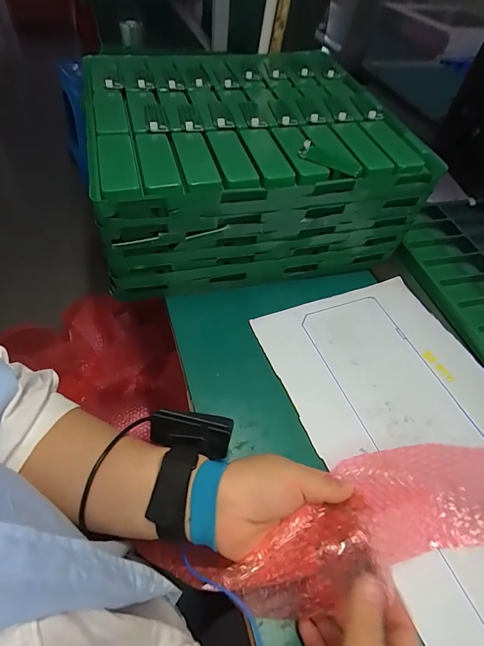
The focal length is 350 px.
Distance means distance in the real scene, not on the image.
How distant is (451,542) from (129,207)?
0.423 meters

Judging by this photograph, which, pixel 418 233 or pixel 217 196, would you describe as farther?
pixel 418 233

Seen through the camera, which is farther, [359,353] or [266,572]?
[359,353]

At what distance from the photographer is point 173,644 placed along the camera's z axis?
0.251 meters

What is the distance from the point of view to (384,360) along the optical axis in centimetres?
42.4

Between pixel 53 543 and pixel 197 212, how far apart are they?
0.294 m

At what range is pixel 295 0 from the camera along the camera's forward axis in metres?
0.605

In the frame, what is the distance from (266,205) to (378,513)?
0.303 metres

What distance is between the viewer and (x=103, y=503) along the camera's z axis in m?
0.255

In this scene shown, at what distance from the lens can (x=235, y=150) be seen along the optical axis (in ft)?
1.498

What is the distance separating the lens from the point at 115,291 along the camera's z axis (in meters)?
0.435

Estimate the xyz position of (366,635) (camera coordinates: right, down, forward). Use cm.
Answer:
(7.3, 18.4, 20.8)

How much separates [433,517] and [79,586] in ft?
0.951

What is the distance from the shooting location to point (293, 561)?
0.827 feet

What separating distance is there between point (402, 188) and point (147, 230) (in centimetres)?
29.4

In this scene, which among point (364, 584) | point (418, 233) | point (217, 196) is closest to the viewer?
point (364, 584)

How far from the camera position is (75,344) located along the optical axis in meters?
1.109

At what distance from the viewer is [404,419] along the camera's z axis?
0.382 m

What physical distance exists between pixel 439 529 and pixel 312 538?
0.452ft

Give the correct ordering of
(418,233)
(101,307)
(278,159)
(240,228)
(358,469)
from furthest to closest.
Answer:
(101,307) > (418,233) > (278,159) > (240,228) > (358,469)

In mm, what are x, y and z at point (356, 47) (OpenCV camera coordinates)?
(296, -711, 914)

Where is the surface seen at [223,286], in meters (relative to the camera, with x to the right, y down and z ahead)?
(-0.025, -0.049, 0.471)

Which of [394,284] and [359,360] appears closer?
[359,360]
